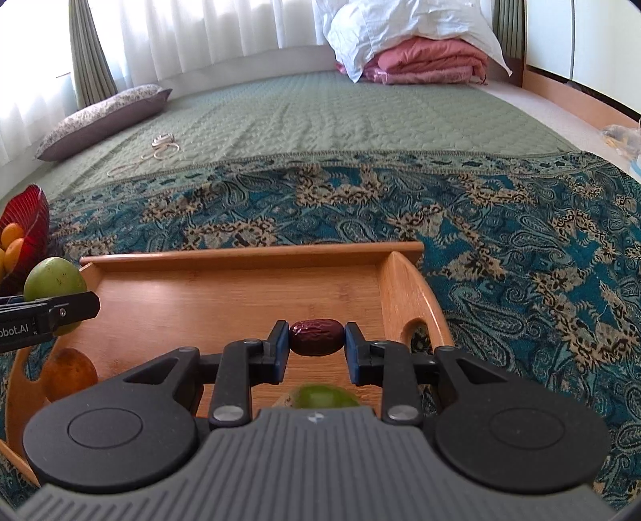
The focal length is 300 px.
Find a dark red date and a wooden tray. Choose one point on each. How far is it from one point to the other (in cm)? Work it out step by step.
Dark red date: at (319, 337), depth ≈ 12.8 cm
Wooden tray: at (205, 299), depth ≈ 25.0 cm
Gap in the image plane ≈ 9.8 cm
Depth gap = 25.0 - 12.8 = 12.2 cm
Total distance = √(gap in the image plane² + depth gap²) = √(9.8² + 12.2²) = 15.6 cm
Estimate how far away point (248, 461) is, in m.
0.043
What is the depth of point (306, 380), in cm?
18.9
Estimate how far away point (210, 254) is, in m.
0.269
